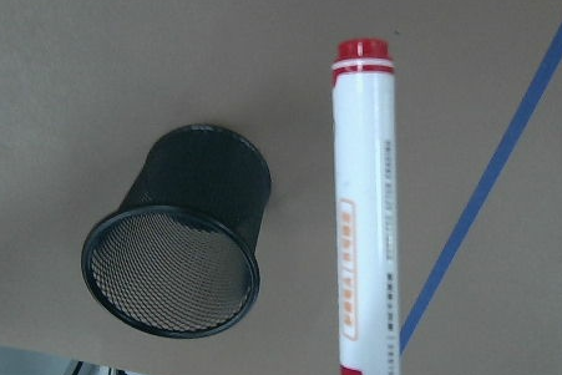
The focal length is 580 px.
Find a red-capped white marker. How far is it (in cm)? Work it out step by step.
Position in the image: (363, 95)
Edges: (337, 260), (396, 259)
Size in the image = √((396 - 337)² + (260 - 259)²) = 59 px
Actual size ≈ 1.3 cm
Depth = focal length · actual size / size in the image = 580 · 1.3 / 59 = 12.8 cm
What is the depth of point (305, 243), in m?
0.415
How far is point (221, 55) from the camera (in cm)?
34.3
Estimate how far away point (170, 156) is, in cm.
33.6
